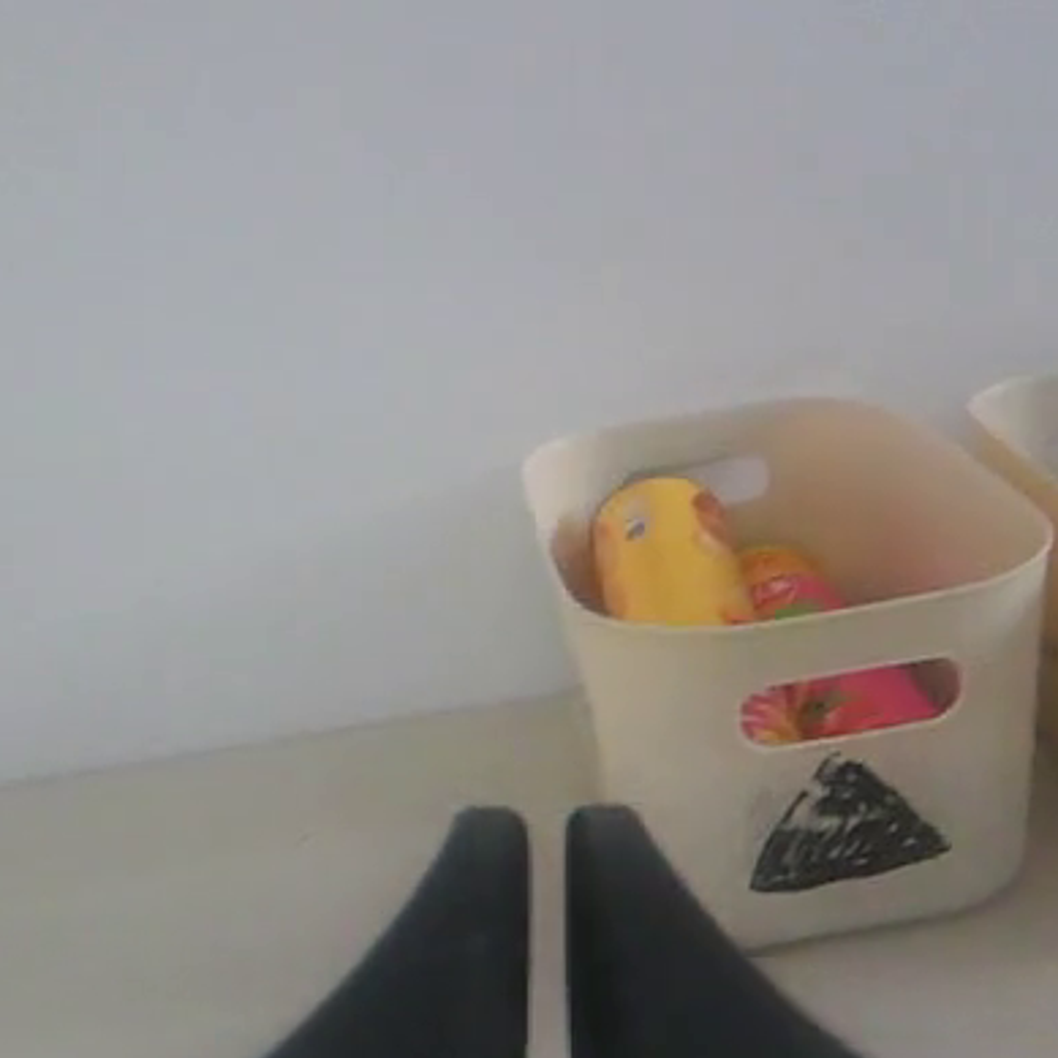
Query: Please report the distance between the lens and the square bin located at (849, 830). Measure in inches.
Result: 18.8 in
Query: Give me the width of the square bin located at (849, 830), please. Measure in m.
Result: 0.158 m
